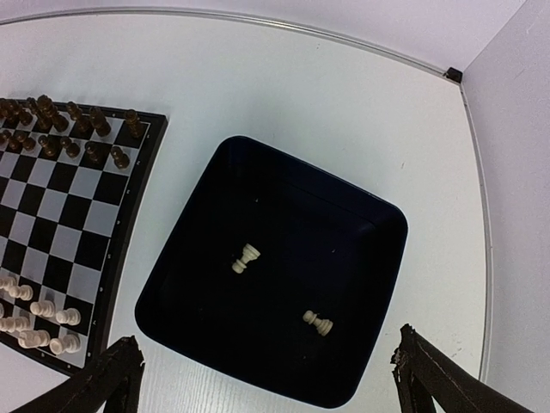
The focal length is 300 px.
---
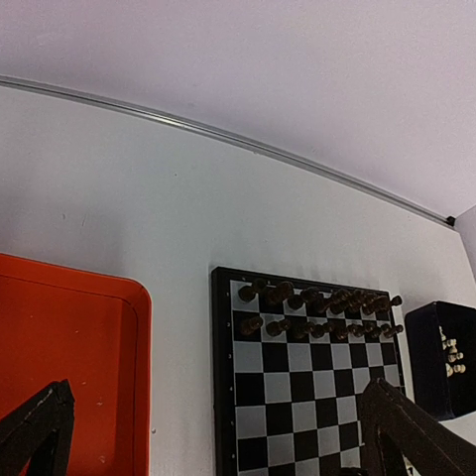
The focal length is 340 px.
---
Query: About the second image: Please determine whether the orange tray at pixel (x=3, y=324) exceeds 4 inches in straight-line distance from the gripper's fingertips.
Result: yes
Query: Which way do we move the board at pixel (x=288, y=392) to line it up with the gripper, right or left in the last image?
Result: left
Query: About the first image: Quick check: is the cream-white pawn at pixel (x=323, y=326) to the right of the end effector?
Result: yes
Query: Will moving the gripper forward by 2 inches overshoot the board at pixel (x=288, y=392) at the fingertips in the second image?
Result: no
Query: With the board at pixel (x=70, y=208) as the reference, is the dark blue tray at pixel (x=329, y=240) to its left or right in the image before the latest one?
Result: right
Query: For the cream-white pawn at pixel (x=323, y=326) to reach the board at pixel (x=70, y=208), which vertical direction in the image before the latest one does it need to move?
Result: up
